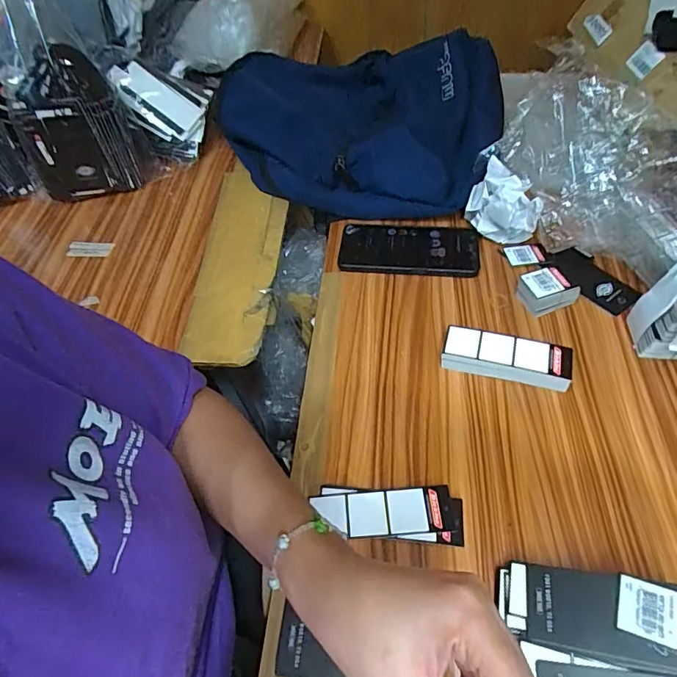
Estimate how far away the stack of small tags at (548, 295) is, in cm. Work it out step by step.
Edges: (525, 307), (579, 286)
True size across the line of sight ~ 6.4 cm
Size in the image = sqrt((579 - 525)**2 + (307 - 286)**2) = 58 px
Focal length ~ 450 px
Distance from the camera = focal length * true size / size in the image = 450 * 6.4 / 58 = 49.7 cm
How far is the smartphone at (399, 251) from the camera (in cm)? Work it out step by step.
Edges: (339, 246), (479, 253)
True size across the line of sight ~ 17.6 cm
Size in the image = sqrt((479 - 339)**2 + (253 - 246)**2) = 140 px
Distance from the camera = focal length * true size / size in the image = 450 * 17.6 / 140 = 56.6 cm
